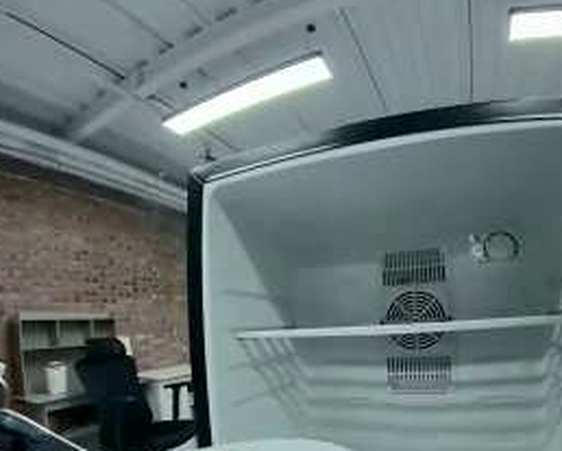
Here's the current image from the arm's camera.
Quick one: depth of the point at (523,264)? Report lengths in m.
0.36
is the point at (201,81) behind the point at (72,184) depth-wise
no
How far is the point at (77,288) from where the picture was taken? Report lengths in m.
2.72
is the camera less than 2 metres away from the point at (288,101)
no
